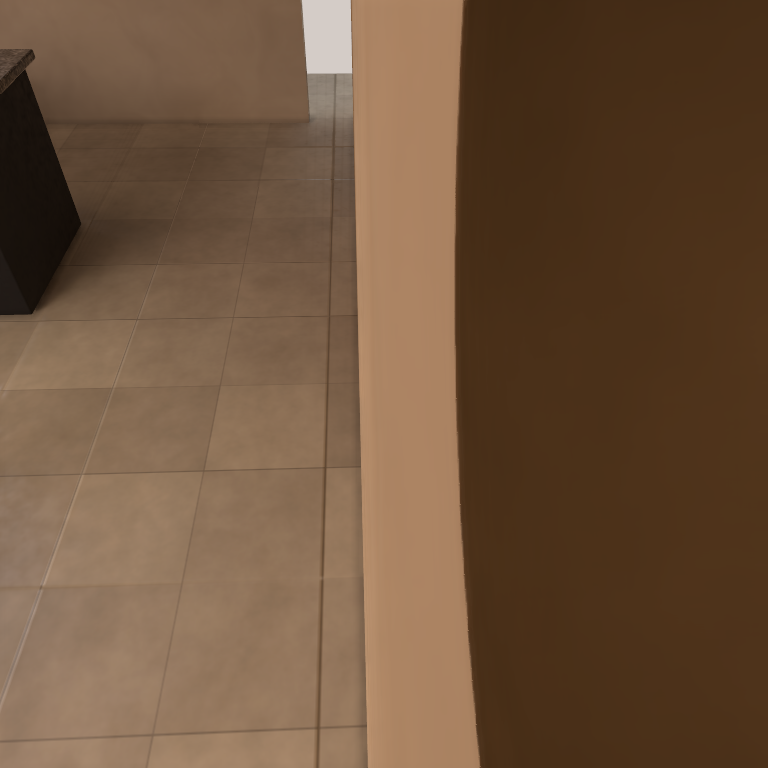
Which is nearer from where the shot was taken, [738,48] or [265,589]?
[738,48]

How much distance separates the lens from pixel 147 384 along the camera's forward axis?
3.010 metres

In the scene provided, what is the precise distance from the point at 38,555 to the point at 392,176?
8.968 ft

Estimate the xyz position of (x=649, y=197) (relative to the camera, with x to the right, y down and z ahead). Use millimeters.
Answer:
(138, -97, 333)

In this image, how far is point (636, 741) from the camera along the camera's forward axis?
0.364 meters

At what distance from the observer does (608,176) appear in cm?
38.6

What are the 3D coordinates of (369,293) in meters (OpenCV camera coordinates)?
(-0.003, -0.021, 0.149)

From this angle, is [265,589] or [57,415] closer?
[265,589]

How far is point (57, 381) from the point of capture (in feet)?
9.898

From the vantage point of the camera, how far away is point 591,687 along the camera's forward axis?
1.424 ft

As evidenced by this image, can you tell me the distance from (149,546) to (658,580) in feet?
7.772

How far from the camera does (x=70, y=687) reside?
2.048 meters

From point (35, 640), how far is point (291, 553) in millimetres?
889

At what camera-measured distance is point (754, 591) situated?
25.1 centimetres

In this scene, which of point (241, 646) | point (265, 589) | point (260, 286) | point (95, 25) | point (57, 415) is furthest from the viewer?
point (95, 25)

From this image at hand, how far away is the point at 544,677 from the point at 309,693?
1.709 m

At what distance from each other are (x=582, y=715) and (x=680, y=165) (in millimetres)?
370

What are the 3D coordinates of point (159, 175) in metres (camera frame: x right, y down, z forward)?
(-1.557, -1.446, 4.448)

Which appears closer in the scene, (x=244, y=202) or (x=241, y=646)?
(x=241, y=646)

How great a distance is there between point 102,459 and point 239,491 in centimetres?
62.0

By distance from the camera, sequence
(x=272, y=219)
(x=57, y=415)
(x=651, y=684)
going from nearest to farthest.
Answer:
(x=651, y=684) < (x=57, y=415) < (x=272, y=219)

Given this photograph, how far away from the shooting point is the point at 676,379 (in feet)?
1.013

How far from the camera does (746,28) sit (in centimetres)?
24.8
